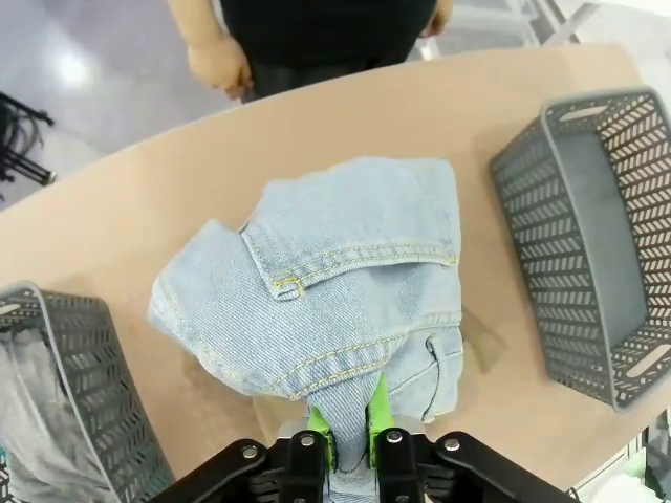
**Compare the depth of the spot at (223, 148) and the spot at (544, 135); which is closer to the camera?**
the spot at (544, 135)

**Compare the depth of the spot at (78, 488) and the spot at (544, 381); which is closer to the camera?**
the spot at (78, 488)

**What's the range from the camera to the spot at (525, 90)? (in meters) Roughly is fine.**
0.41 meters

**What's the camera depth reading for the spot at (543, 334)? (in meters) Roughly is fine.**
0.38 meters

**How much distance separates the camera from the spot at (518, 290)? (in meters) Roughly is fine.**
0.39 meters

